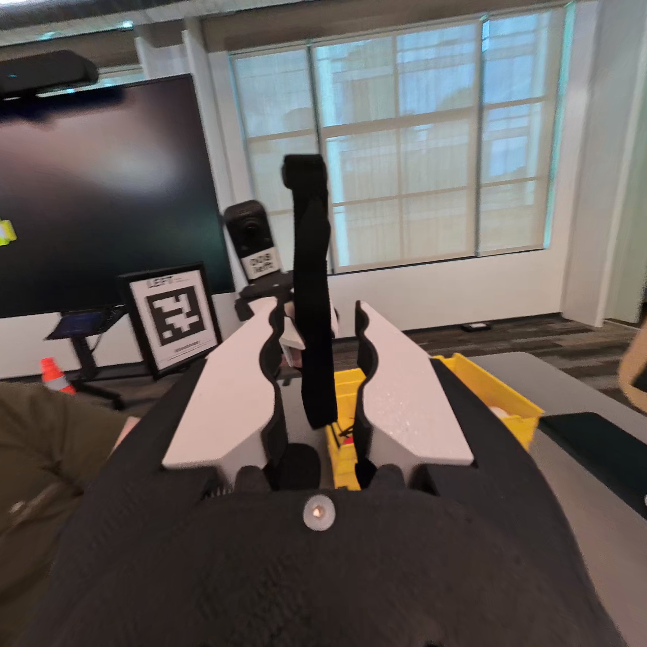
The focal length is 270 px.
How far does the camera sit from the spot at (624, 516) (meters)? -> 0.32 meters.
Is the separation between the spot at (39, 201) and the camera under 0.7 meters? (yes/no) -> No.
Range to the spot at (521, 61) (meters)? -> 2.45 meters.
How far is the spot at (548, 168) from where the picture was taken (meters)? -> 2.68 meters.
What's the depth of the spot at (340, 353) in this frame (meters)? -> 2.77 meters.
